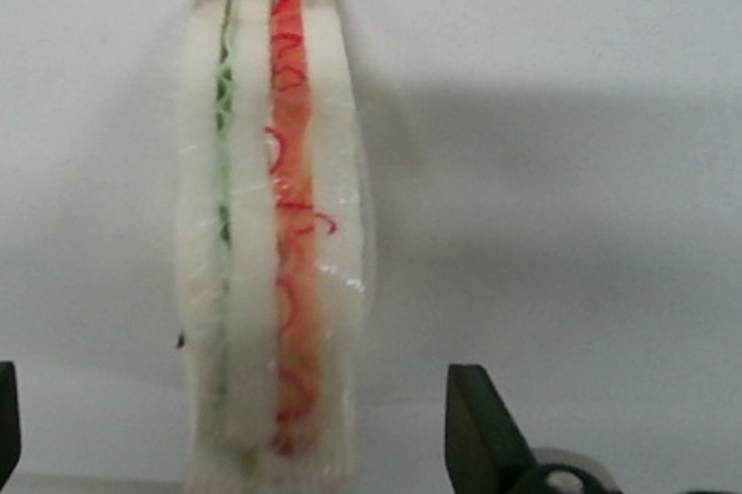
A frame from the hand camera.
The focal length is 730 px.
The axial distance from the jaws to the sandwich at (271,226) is 30 mm.
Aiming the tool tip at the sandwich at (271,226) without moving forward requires 7 mm right and 26 mm up.
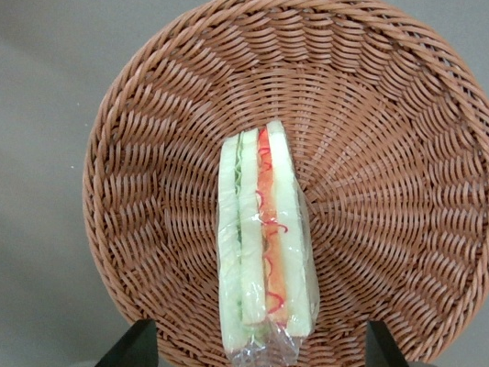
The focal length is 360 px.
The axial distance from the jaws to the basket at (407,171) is 118 mm.
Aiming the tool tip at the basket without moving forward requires 102 mm right and 65 mm up.
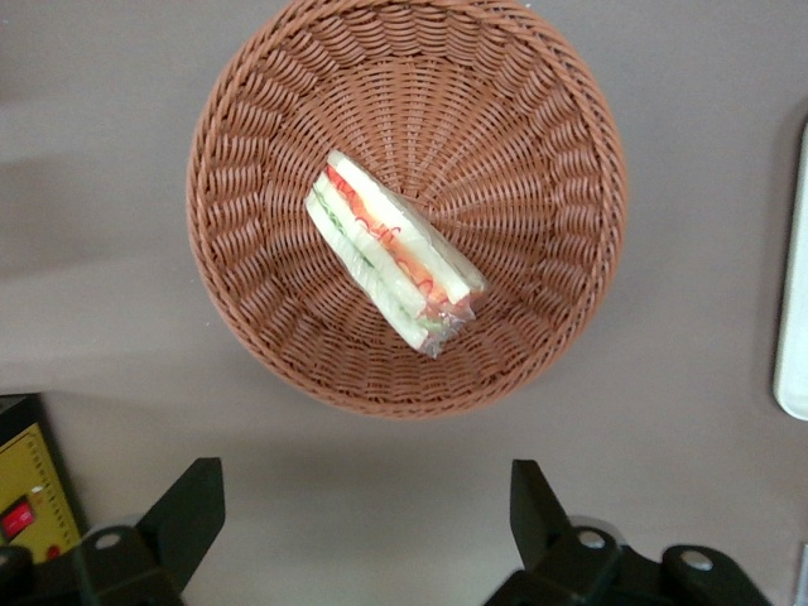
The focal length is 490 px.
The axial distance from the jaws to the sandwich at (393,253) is 137 mm.
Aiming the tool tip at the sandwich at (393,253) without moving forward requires 5 mm right and 64 mm up.
